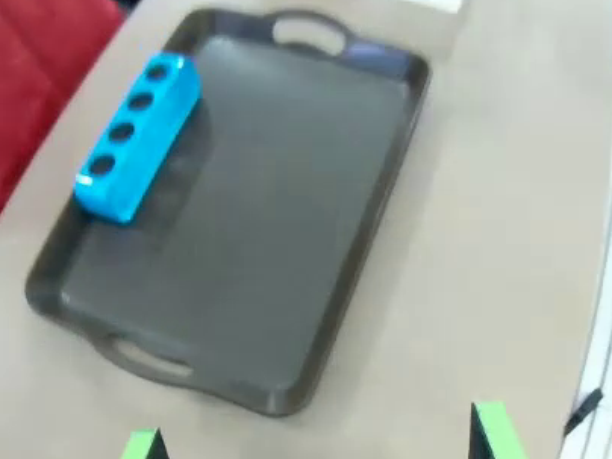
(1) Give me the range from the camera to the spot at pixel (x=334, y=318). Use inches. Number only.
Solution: 17.7
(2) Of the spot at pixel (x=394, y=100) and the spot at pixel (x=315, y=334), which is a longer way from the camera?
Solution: spot at pixel (x=394, y=100)
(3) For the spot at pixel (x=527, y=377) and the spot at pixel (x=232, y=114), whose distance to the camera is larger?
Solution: spot at pixel (x=232, y=114)
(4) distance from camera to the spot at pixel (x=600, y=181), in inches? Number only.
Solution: 20.5
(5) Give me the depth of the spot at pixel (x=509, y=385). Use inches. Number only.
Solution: 17.4
